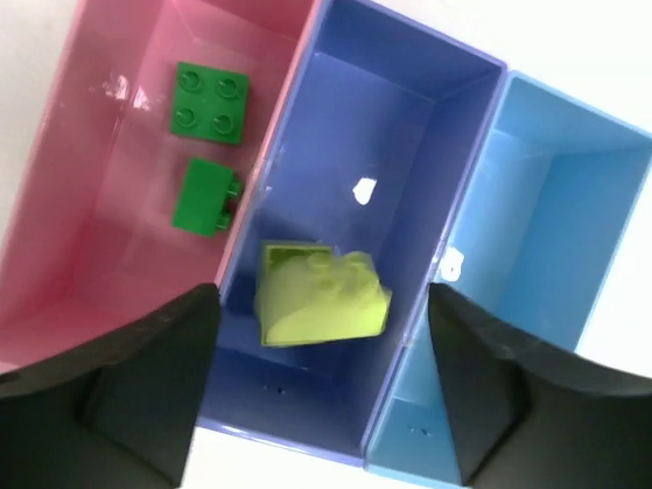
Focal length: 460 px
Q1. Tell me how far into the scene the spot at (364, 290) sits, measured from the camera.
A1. It's 7.0in away.

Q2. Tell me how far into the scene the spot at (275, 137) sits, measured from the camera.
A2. It's 6.3in away.

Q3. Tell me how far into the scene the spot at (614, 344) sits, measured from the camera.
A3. It's 10.6in away.

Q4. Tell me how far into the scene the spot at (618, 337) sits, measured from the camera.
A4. It's 10.6in away.

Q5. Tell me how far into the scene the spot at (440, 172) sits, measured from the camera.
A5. It's 7.7in away.

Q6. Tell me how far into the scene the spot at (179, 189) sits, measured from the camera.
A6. It's 8.9in away.

